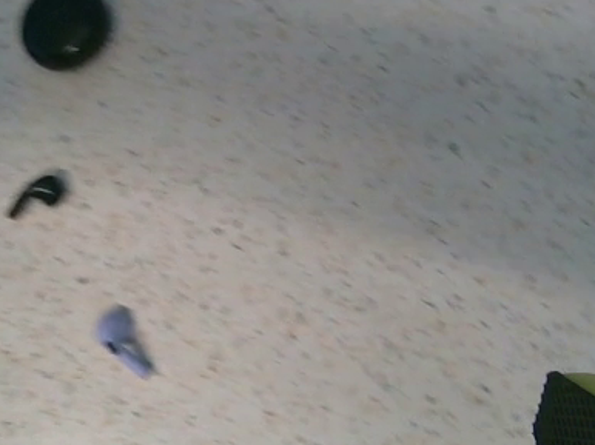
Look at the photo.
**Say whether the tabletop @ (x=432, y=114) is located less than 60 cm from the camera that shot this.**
Yep.

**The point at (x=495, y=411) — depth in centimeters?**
About 24.8 cm.

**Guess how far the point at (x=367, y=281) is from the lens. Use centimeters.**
About 26.4 cm.

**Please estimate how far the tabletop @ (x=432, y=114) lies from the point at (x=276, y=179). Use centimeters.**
About 7.5 cm.

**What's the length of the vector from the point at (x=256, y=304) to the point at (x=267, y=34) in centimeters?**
About 13.1 cm.

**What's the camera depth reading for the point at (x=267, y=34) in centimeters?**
About 29.3 cm.

